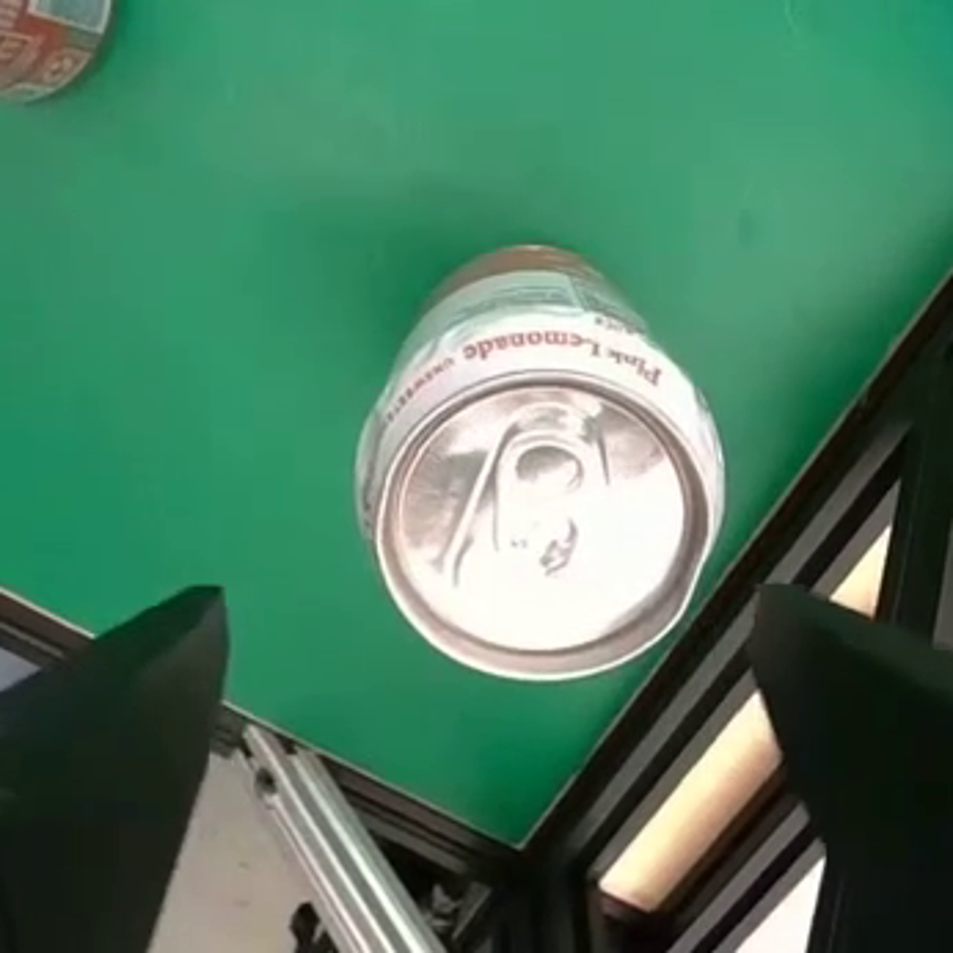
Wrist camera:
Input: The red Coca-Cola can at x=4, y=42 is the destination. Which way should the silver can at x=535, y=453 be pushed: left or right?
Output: Left.
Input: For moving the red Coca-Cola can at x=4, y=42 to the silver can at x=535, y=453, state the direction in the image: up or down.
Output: Down.
